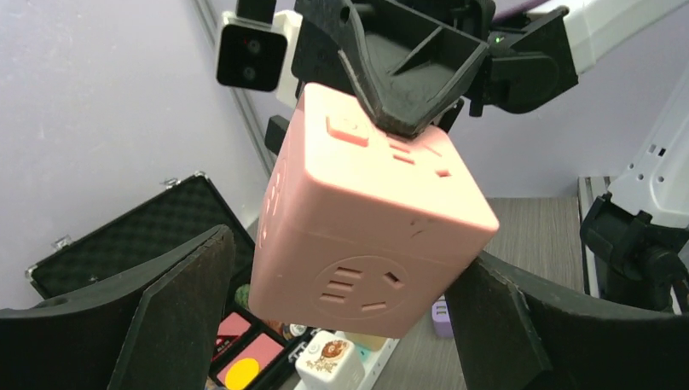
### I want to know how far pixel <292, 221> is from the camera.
Approximately 9.6 cm.

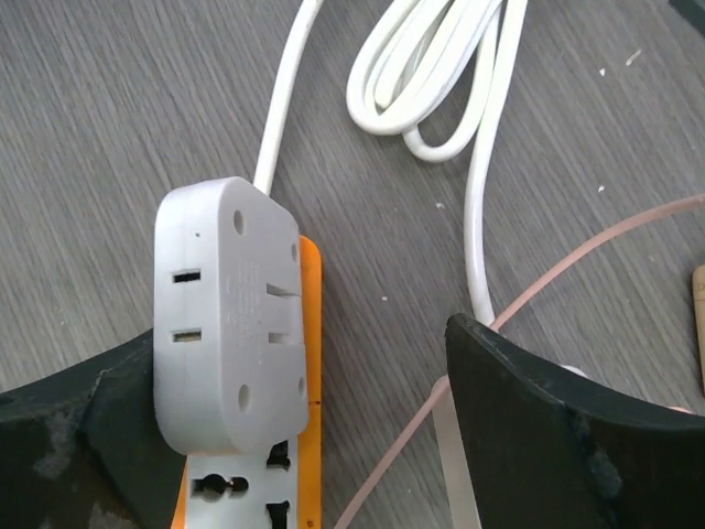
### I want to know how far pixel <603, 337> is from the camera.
Approximately 19.9 cm.

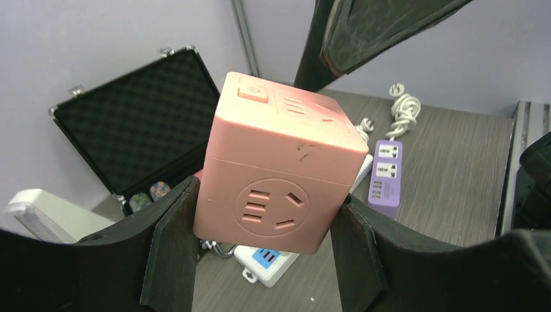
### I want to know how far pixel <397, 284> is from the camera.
Approximately 6.6 cm.

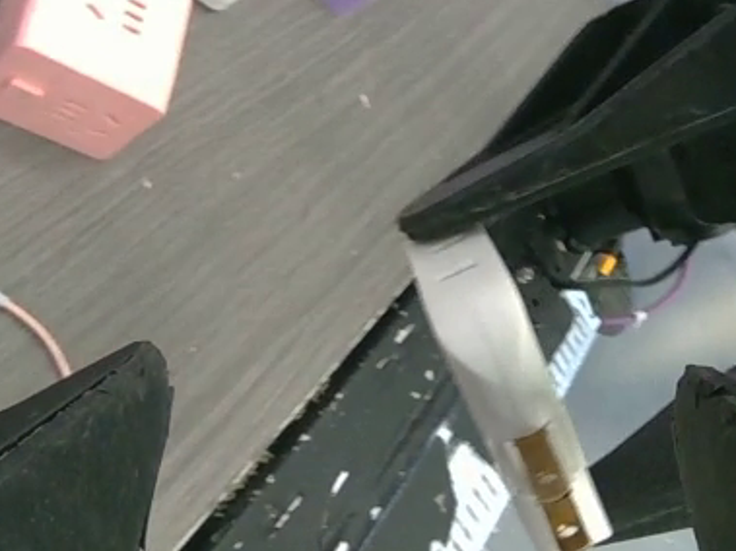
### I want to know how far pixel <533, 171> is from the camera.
Approximately 15.9 cm.

